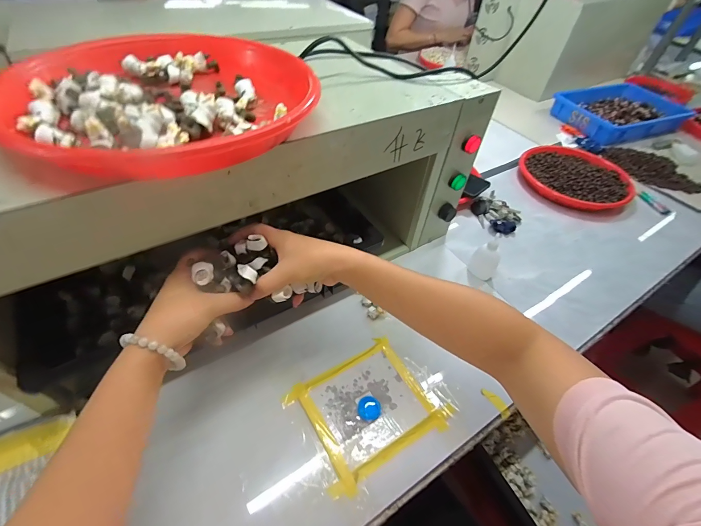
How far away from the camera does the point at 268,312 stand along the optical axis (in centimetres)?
48.8

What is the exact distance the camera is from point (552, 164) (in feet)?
2.80

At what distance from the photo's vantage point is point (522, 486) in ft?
1.90

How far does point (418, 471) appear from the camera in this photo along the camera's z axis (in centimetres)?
39.3

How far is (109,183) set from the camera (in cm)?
26.9

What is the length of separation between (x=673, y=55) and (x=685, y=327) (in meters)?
1.49

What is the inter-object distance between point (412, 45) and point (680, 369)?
174.3cm

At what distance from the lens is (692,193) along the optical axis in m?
0.80

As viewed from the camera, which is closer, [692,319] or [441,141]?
[441,141]

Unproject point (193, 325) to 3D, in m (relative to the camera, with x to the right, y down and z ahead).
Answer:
(-0.142, 0.057, 0.301)

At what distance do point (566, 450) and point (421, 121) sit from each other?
37.3 cm

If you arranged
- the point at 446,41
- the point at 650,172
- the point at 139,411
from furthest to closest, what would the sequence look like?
the point at 446,41
the point at 650,172
the point at 139,411

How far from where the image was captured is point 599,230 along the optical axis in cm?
71.3

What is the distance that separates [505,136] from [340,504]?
1049 millimetres

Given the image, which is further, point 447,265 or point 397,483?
point 447,265

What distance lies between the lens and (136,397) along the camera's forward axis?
25.9cm

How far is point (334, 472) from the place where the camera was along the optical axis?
0.38 metres

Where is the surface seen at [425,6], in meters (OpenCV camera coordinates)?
(0.339, -1.159, 1.498)

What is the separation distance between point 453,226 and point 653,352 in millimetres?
1172

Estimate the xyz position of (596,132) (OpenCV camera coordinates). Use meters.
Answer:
(0.731, -0.388, 0.984)

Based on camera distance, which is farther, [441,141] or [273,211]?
[273,211]

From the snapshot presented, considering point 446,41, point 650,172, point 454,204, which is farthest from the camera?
point 446,41

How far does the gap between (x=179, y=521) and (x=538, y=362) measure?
39.7cm
